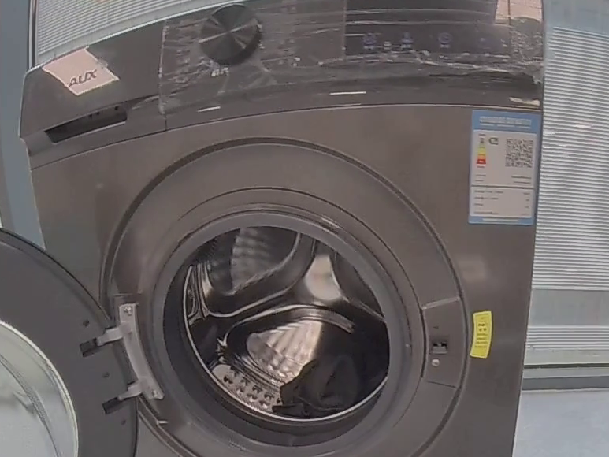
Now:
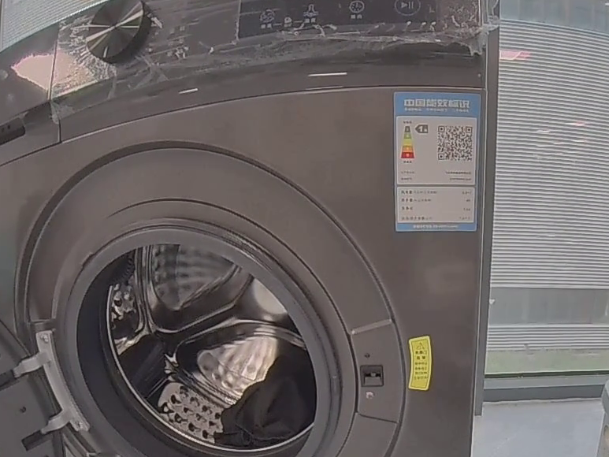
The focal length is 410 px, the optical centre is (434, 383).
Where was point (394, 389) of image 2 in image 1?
[457, 358]
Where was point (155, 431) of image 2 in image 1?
[223, 401]
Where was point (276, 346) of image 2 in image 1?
[321, 331]
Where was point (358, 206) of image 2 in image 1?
[438, 201]
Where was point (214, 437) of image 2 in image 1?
[273, 410]
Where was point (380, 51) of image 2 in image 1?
[462, 76]
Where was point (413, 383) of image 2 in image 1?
[474, 351]
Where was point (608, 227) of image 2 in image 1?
out of view
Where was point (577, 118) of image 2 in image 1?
[594, 126]
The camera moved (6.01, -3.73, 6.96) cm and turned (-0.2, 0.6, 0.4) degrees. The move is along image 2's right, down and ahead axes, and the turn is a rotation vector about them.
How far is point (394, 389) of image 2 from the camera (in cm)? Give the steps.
Match in image 1: (457, 358)
Lens distortion: small
Without the rotation = (457, 358) rotated by (0.2, -0.6, -0.4) degrees = (453, 356)
Shift in x = 453 − 394 = 59 px
Pixels from centre = 453 − 434 = 19 px
Depth = (focal length × move right − pixels from centre × move ahead) ÷ shift = (410 × 6.01 − 19 × 6.96) ÷ 59 = (2464.1 − 132.24) ÷ 59 = 2331.86 ÷ 59 = 39.5 cm
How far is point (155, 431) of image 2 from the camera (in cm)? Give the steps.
Match in image 1: (223, 401)
Lens distortion: too large to triangulate
Estimated depth ≈ 47.8 cm
